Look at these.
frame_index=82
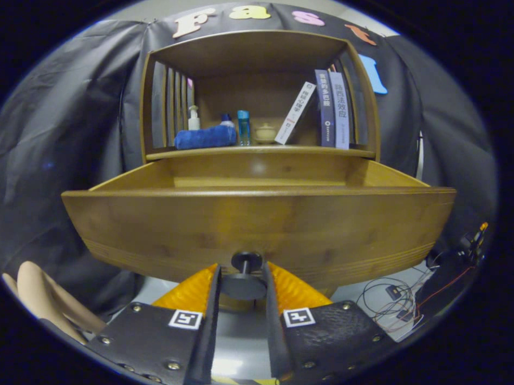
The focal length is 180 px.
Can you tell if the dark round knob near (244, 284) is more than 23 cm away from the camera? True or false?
False.
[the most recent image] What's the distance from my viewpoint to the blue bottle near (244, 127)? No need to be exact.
It's roughly 57 cm from the lens.
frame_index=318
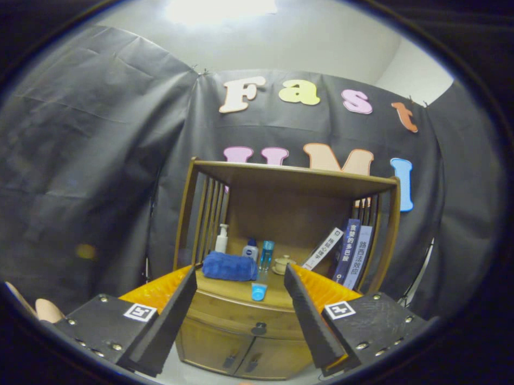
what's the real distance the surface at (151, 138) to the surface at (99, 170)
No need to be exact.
About 34 cm apart.
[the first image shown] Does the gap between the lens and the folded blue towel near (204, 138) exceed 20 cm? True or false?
True.
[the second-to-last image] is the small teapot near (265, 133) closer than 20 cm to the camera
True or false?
False.
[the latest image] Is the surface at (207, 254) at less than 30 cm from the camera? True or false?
False.
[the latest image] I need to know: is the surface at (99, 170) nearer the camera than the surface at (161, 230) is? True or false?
True.
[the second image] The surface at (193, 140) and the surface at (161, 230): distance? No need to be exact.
~56 cm
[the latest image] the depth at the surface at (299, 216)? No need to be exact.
The camera is 71 cm from the surface at (299, 216).
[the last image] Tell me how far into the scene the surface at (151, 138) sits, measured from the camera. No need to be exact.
Close to 73 cm.
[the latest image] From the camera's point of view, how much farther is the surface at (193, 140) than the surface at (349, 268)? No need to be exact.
About 48 cm further away.
